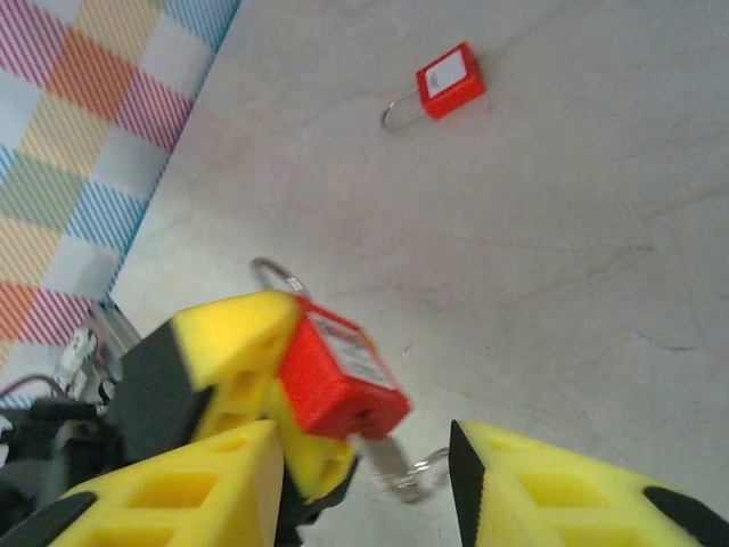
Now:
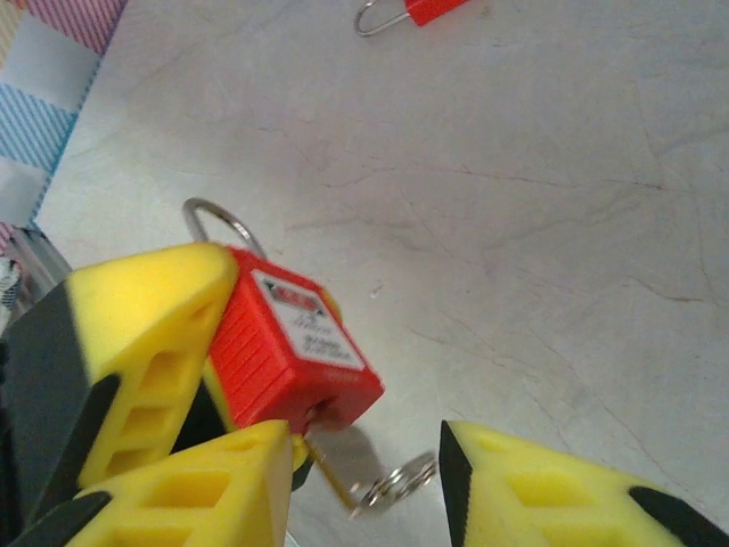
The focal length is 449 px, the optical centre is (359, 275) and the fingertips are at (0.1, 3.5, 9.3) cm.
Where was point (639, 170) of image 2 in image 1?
[630, 235]
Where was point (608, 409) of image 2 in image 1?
[621, 454]
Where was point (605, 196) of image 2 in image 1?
[603, 259]
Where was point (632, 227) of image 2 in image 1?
[629, 285]
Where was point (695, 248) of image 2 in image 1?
[686, 302]
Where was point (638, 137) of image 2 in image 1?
[627, 207]
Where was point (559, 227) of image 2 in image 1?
[565, 287]
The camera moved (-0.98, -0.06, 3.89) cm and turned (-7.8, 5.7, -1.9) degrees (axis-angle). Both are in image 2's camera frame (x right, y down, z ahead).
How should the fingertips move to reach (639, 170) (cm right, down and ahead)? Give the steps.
Match in image 1: (630, 235)
Lens distortion: small
With the camera's turn undone = (630, 235) rotated by (7.8, -5.7, 1.9) degrees = (579, 184)
Disparity in x = 579 - 639 = -60 px
Pixels from centre = 579 - 359 = 220 px
Depth = (focal length · move right - pixels from centre · move ahead) / disparity = (449 · (-0.98) - 220 · 3.89) / (-60) = (-440.02 - 855.8) / (-60) = -1295.82 / (-60) = 21.6 cm
Right of the camera ≈ 13.6 cm
Down from the camera ≈ -5.1 cm
From the fingertips = (right, down, depth) - fingertips = (13.6, -5.1, 21.6) - (0.1, 3.5, 9.3) = (13.5, -8.6, 12.3) cm
Would closing now pinch that exact spot? no
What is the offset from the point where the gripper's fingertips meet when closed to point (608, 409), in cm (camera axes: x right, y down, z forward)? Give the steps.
Match in image 1: (621, 454)
Lens distortion: small
With the camera's turn undone = (621, 454) rotated by (7.8, -5.7, 1.9) degrees = (550, 387)
Disparity in x = 550 - 608 = -58 px
Pixels from centre = 550 - 359 = 191 px
Depth = (focal length · move right - pixels from centre · move ahead) / disparity = (449 · (-0.98) - 191 · 3.89) / (-58) = (-440.02 - 742.99) / (-58) = -1183.01 / (-58) = 20.4 cm
Right of the camera ≈ 11.5 cm
Down from the camera ≈ 6.2 cm
From the fingertips = (right, down, depth) - fingertips = (11.5, 6.2, 20.4) - (0.1, 3.5, 9.3) = (11.4, 2.7, 11.1) cm
Would closing now pinch that exact spot? no
